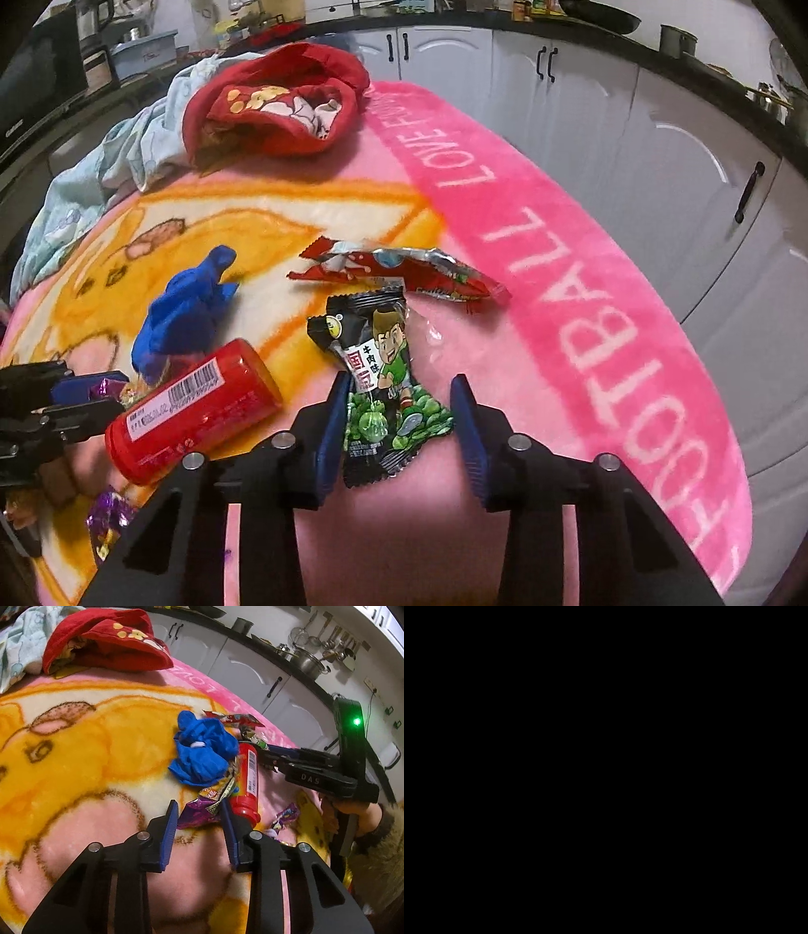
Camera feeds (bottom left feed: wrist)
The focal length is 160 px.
Checking: how far is the purple wrapper at <197, 814> from my camera right now (centimeters)?
Answer: 11.6
What's the distance to point <302, 782> from the camera position (centimeters)?
Answer: 14.3
Determine whether point <122, 697> or point <301, 730> is closer to the camera.
Answer: point <122, 697>
From this vantage point, how far off is point <261, 857> (centimeters)?
Answer: 6.3
depth check: point <294, 771> vs point <302, 826>, which is farther
Answer: point <302, 826>
depth of point <218, 906>
Report lengths in centimeters.
Answer: 8.9
From point <302, 826>, how far is the purple wrapper at <197, 814> (centimeters)?
Answer: 16.0
